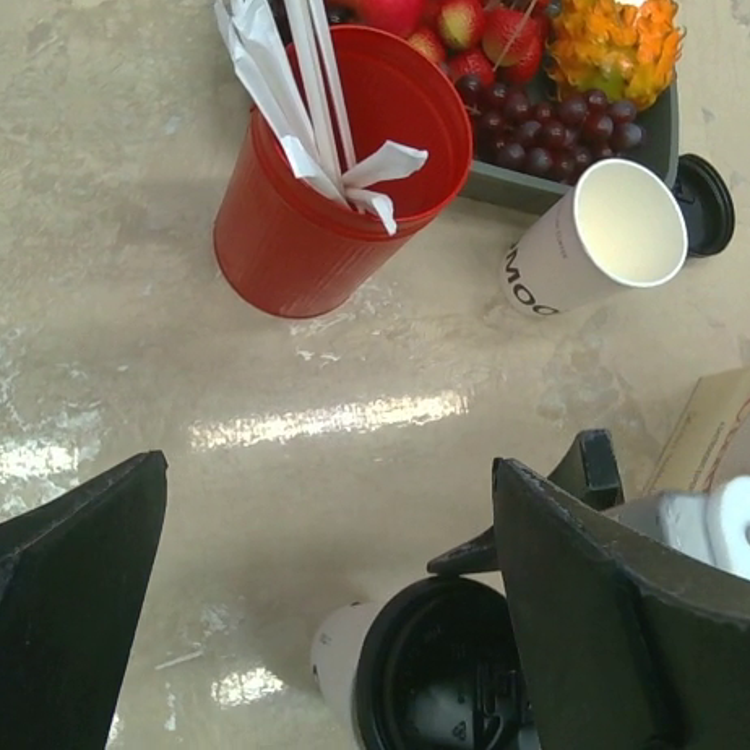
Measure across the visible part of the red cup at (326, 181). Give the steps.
Physical size ≈ 17.8 cm
Edge pixels: (229, 283), (438, 66)
Apparent size = √((438 − 229)² + (283 − 66)²) = 301 px
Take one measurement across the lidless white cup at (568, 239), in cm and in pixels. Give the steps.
Physical size ≈ 11.5 cm
Edge pixels: (507, 256), (678, 210)
Apparent size = √((678 − 507)² + (256 − 210)²) = 177 px
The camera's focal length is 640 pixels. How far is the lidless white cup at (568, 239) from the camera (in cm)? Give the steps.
Distance = focal length × physical size / apparent size = 640 × 11.5 / 177 = 41.6 cm
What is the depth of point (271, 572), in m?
0.384
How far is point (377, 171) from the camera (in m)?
0.246
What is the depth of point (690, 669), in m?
0.061
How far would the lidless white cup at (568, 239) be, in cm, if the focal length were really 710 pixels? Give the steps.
Distance = focal length × physical size / apparent size = 710 × 11.5 / 177 = 46.1 cm
